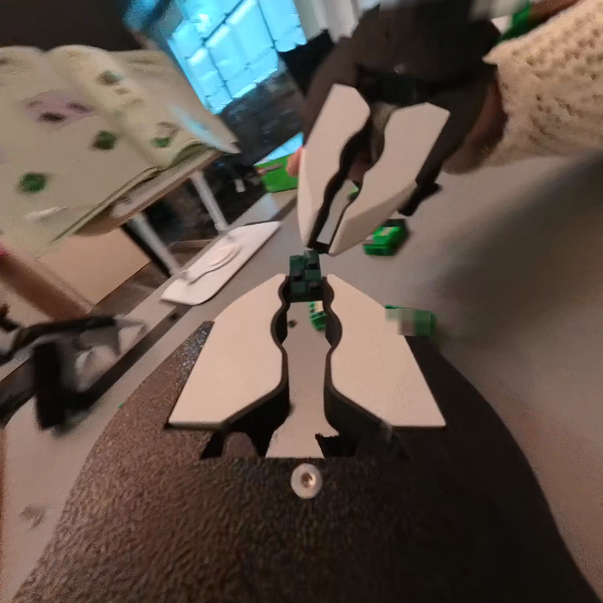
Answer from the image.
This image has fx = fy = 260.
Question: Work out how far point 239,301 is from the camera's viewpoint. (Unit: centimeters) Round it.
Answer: 11 cm.

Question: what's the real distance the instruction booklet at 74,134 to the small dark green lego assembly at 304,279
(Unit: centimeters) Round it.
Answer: 37 cm.

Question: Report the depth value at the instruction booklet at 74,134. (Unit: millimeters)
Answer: 310 mm.

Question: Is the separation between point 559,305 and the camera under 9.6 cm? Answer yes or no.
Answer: No.

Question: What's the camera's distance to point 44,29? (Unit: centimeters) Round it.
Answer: 33 cm.

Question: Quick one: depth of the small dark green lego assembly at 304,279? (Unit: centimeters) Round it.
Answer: 13 cm.

